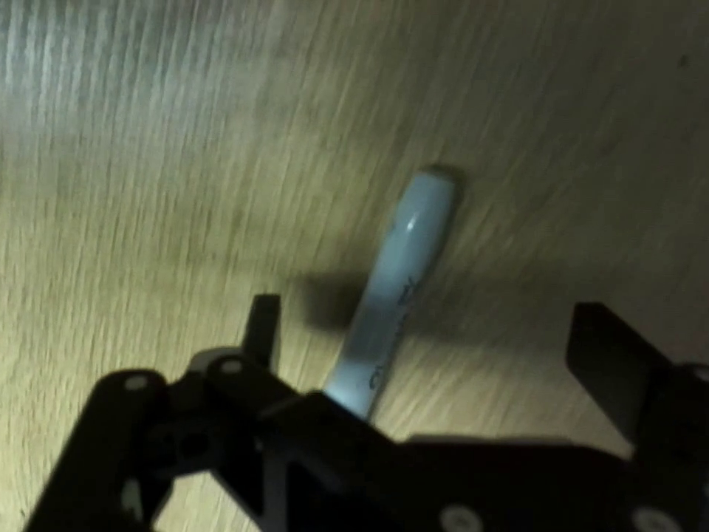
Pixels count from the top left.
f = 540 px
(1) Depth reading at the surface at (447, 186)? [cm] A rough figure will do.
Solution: 16
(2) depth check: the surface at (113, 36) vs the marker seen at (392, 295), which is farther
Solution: marker seen at (392, 295)
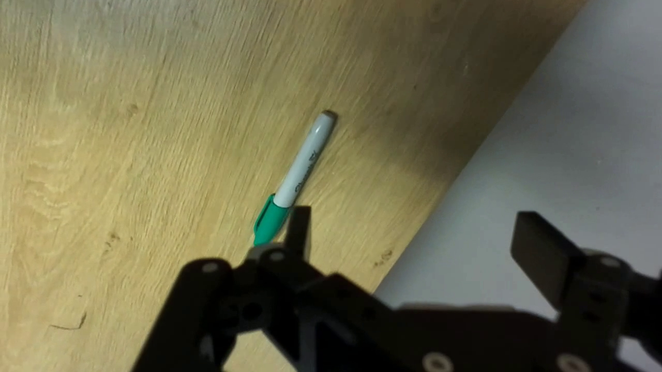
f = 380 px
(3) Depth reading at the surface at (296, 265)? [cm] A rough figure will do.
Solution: 11
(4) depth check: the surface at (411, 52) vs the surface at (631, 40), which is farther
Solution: surface at (631, 40)
